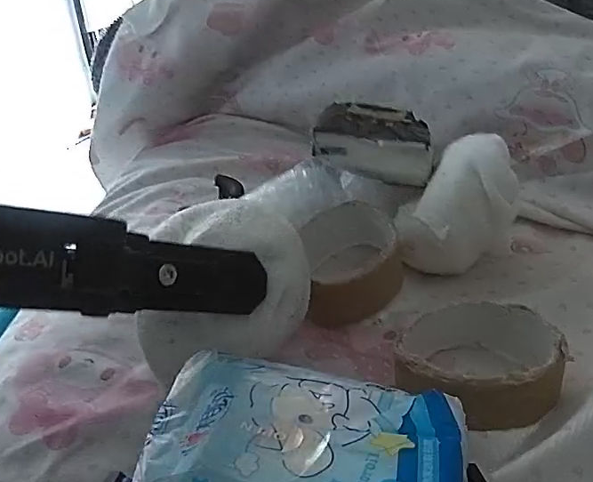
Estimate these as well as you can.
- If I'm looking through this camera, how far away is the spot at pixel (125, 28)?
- 45.4 cm.
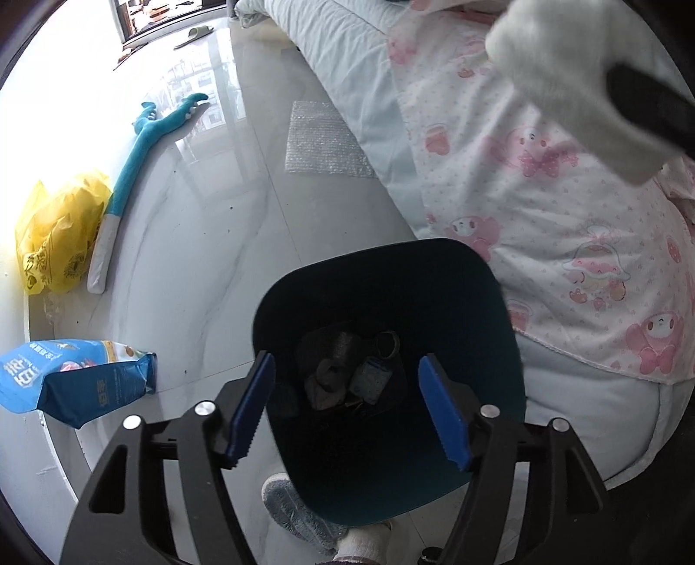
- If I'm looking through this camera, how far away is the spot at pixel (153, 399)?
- 38.8 cm.
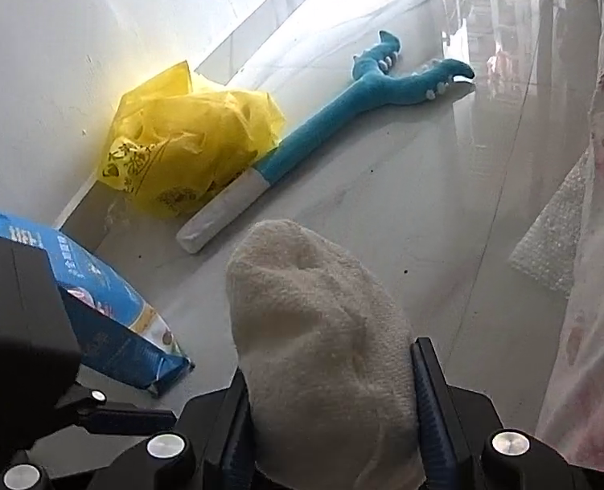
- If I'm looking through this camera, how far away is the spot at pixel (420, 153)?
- 82.9 cm.
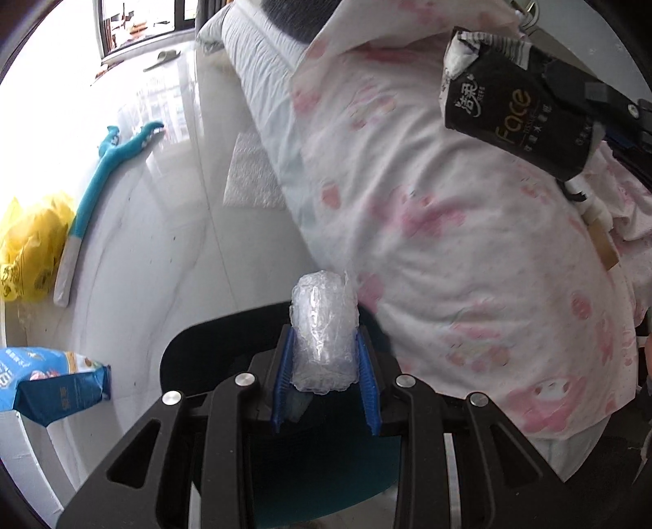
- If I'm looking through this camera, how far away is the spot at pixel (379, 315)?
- 23.6 cm.
